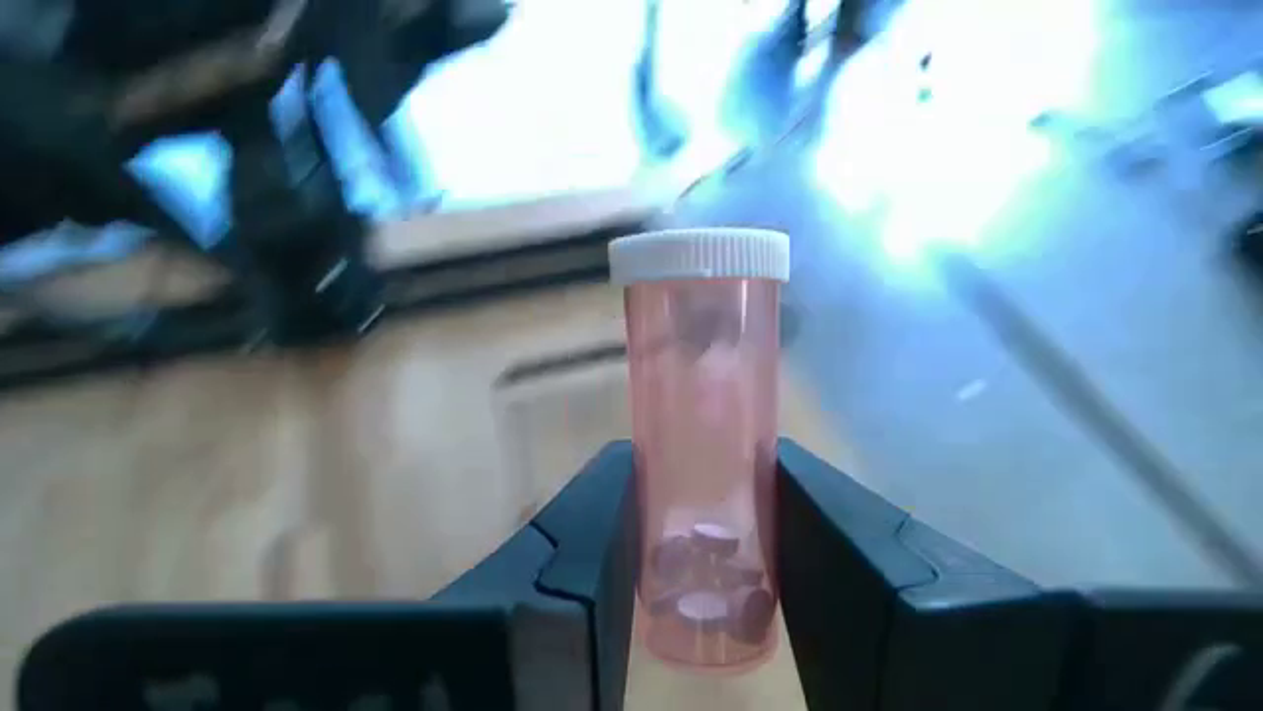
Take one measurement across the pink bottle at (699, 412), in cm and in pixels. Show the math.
Actual size ≈ 6.2 cm
Edge pixels: (699, 230), (699, 668)
Apparent size = 668 − 230 = 438 px
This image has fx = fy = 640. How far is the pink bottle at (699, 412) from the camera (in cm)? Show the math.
Depth = focal length × actual size ÷ apparent size = 640 × 6.2 ÷ 438 = 9.1 cm
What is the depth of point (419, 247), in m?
0.741
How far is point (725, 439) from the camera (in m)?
0.091
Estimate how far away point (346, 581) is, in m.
0.489
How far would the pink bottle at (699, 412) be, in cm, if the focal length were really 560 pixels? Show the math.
Depth = focal length × actual size ÷ apparent size = 560 × 6.2 ÷ 438 = 7.9 cm
